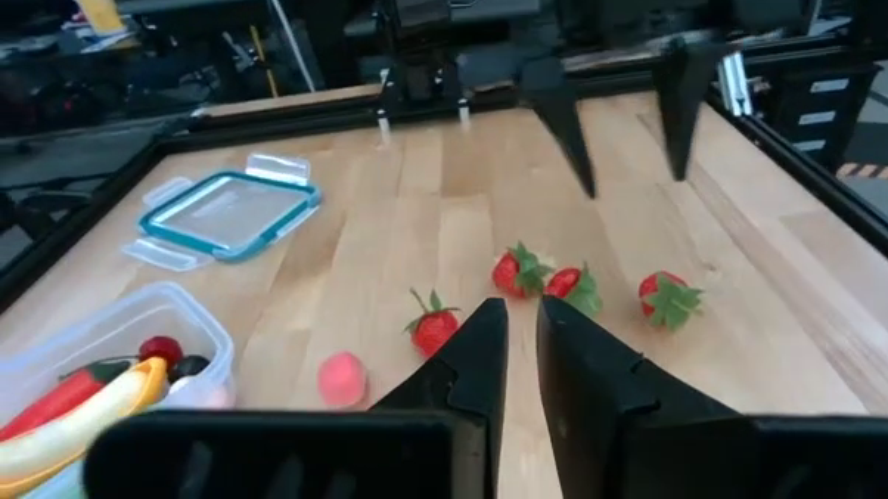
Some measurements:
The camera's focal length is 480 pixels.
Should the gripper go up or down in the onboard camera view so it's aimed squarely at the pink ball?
Down
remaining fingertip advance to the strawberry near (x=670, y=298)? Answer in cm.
Approx. 17.4 centimetres
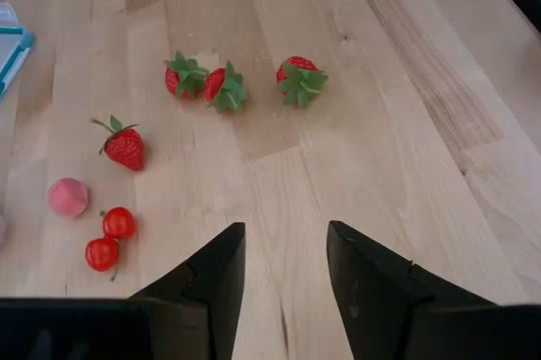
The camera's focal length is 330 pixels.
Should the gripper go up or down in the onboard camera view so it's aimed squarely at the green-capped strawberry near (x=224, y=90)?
Up
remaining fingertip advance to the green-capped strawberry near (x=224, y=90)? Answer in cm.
Approx. 16.7 centimetres
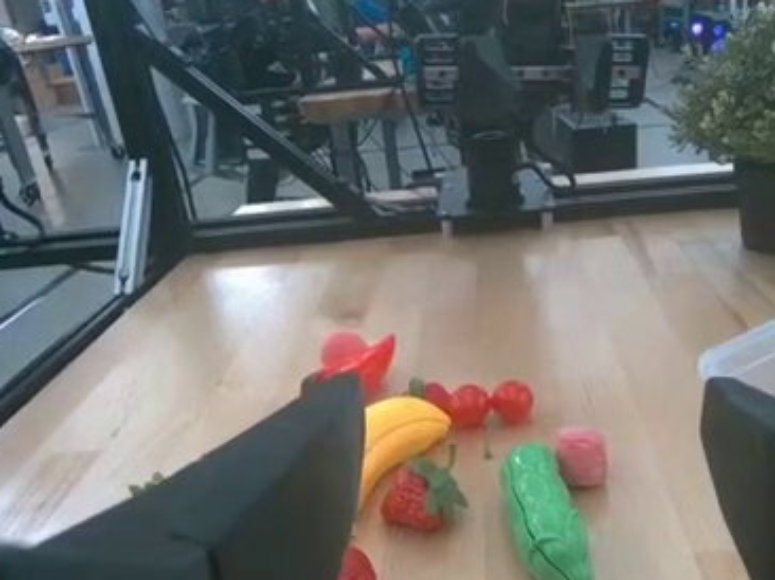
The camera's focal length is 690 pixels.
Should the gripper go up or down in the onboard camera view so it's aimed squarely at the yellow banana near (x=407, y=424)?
Down
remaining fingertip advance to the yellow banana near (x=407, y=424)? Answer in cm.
Approx. 24.0 centimetres
